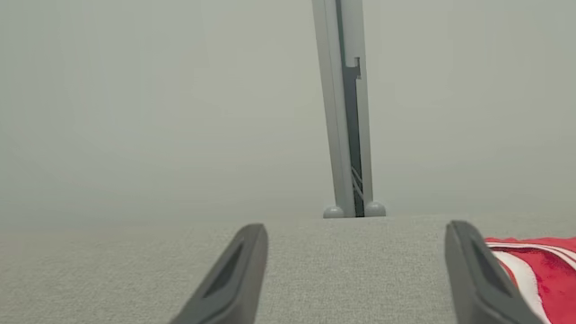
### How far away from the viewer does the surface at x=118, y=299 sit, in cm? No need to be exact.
About 41 centimeters.

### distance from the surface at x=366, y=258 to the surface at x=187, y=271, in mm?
About 172 millimeters.

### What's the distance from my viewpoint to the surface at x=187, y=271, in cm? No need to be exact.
About 44 centimeters.

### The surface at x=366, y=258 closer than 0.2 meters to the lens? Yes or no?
No.

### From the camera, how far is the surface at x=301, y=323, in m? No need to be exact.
About 0.34 meters.

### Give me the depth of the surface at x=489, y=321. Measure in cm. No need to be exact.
About 8 centimeters.

